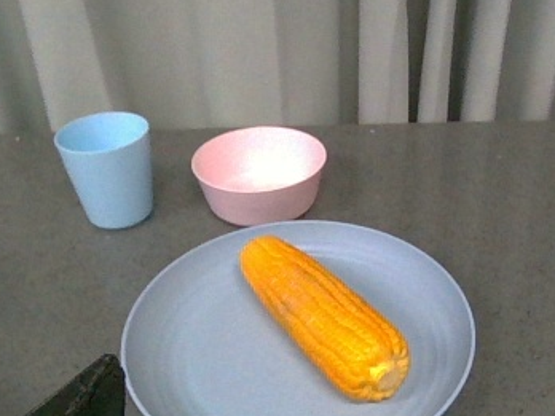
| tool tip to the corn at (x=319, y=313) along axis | 23.7 cm |
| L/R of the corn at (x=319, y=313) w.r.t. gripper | left |
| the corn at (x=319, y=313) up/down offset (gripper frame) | 17.2 cm down |
